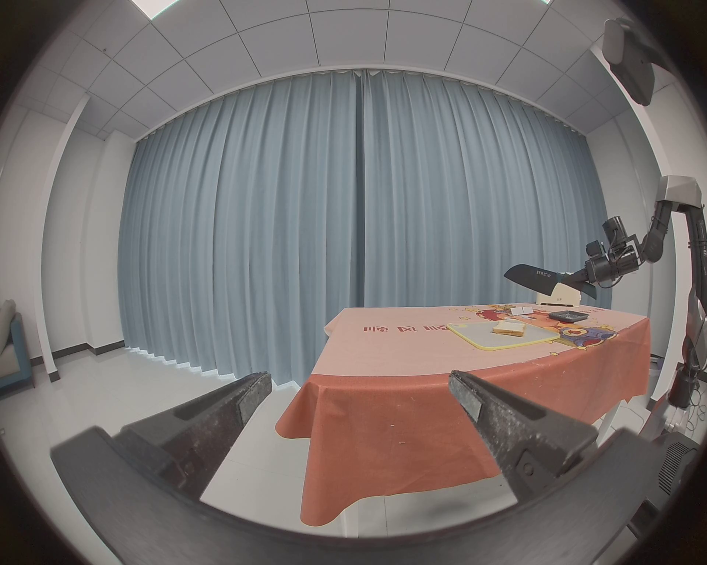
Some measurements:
Give an estimate of the distance between pixel (187,226) and pixel (343,386). (Unit: feet) Tell me briefly.
Answer: The direct distance between pixel (187,226) and pixel (343,386) works out to 6.4 feet.
Pixel (290,262) — depth in feet? Tell me briefly.
Answer: The camera sees pixel (290,262) at a depth of 4.3 feet.
Which is farther away in this picture, pixel (343,386) or pixel (438,290)? Tell me briefly.
Answer: Comparing pixel (343,386) with pixel (438,290), the object at greater depth is pixel (438,290).
